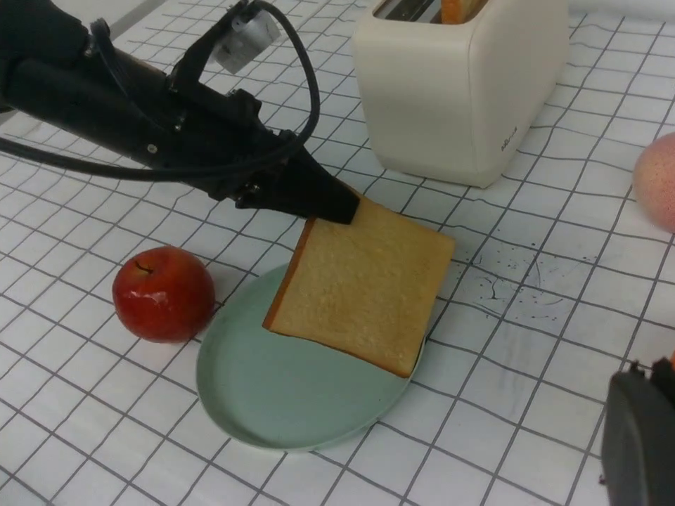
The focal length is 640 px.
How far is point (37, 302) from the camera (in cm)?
63.7
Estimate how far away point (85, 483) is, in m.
0.482
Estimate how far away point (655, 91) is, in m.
0.664
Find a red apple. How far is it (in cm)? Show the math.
Position in the image: (164, 292)
Edge pixels: (114, 303), (213, 287)
Apparent span = sqrt((213 - 114)**2 + (303 - 287)**2) = 100 px
Physical span ~ 8.0 cm
Depth = focal length * physical span / apparent span = 640 * 8.0 / 100 = 51.2 cm
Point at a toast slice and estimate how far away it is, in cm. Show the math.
Position in the image: (367, 268)
Edge pixels: (337, 349), (387, 208)
Apparent span = sqrt((387 - 337)**2 + (349 - 208)**2) = 150 px
Physical span ~ 11.0 cm
Depth = focal length * physical span / apparent span = 640 * 11.0 / 150 = 46.9 cm
